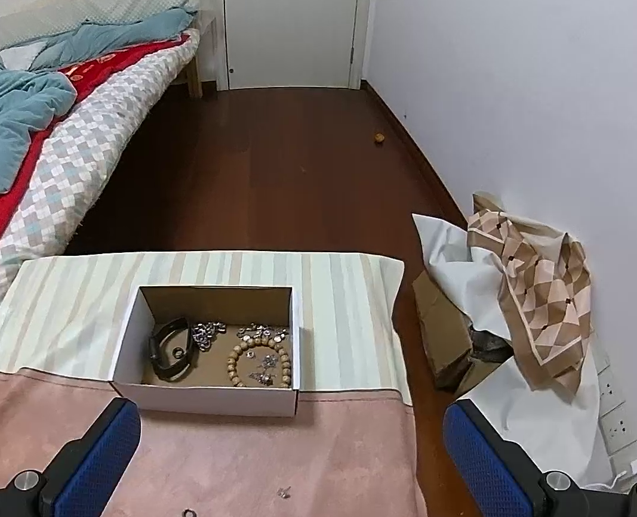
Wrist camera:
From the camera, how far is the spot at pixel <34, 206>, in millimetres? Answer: The spot at pixel <34, 206> sits about 550 millimetres away.
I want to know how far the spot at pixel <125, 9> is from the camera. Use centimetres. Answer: Close to 154.6 centimetres.
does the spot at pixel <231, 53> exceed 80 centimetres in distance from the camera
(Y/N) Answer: Y
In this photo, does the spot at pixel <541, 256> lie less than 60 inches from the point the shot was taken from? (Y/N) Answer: Y
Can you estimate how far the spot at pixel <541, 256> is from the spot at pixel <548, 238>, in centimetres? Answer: approx 6.3 centimetres
